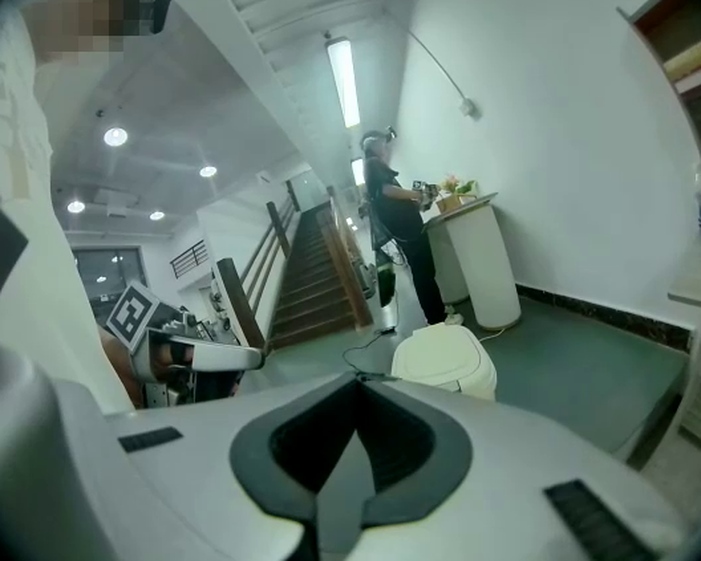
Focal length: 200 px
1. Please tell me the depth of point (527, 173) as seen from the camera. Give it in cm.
~80.7 centimetres.
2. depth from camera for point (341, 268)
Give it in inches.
~85.3 inches.
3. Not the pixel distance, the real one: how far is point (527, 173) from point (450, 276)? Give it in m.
~1.075 metres.
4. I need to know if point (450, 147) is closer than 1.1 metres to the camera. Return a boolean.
False
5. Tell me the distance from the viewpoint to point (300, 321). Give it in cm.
~269.2 centimetres.
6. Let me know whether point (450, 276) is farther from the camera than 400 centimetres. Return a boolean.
False
